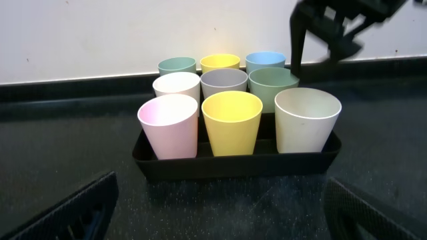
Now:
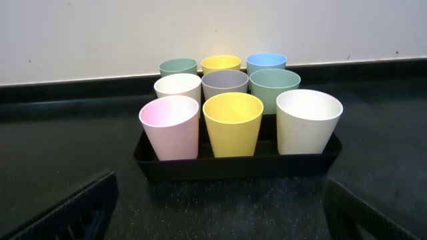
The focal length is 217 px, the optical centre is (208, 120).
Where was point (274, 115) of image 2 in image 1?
[273, 113]
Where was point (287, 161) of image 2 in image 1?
[286, 160]
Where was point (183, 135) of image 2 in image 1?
[182, 133]
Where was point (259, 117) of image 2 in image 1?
[258, 115]
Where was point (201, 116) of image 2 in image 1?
[200, 115]
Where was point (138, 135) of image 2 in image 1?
[137, 134]
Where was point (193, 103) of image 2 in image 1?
[192, 102]
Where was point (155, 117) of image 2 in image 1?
[154, 115]
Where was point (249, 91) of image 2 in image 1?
[248, 90]
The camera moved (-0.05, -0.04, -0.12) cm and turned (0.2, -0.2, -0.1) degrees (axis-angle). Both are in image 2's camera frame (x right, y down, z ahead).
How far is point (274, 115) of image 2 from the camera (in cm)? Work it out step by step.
Match in image 1: (273, 113)
Lens distortion: small
Corrected for the turn = (273, 113) rotated by (-0.2, 0.2, 0.1) degrees = (274, 114)
Disparity in y = 114 - 115 = -1 px, too small to triangulate
Depth ~ 32.2 cm
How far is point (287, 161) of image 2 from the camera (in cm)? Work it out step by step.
Match in image 1: (286, 160)
Lens distortion: small
Corrected for the turn = (286, 160) rotated by (-0.2, 0.2, 0.1) degrees = (287, 161)
Disparity in x = 287 - 287 = 0 px, too small to triangulate
Depth ~ 26.2 cm
